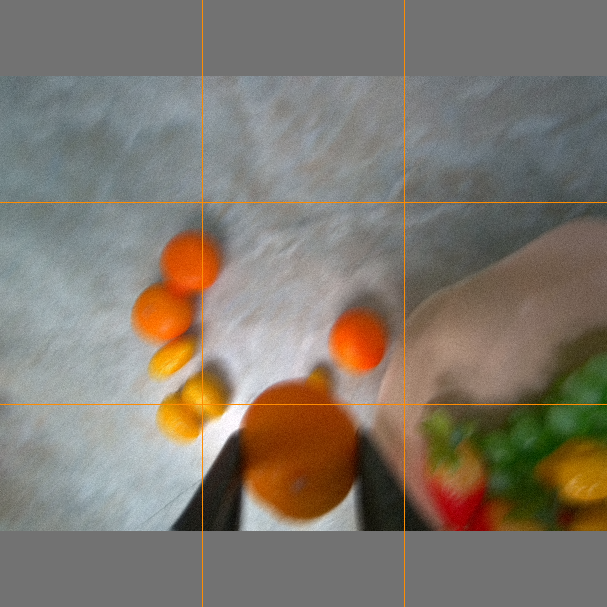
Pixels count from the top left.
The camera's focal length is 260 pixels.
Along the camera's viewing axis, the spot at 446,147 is 7.9 inches out.
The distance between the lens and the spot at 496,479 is 6.8 inches.
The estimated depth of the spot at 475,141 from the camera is 7.9 inches.
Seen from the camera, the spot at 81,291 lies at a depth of 8.7 inches.
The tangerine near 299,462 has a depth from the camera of 3.1 inches.
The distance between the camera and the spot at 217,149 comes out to 8.2 inches.
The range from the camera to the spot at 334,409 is 3.5 inches.
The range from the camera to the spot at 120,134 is 8.4 inches.
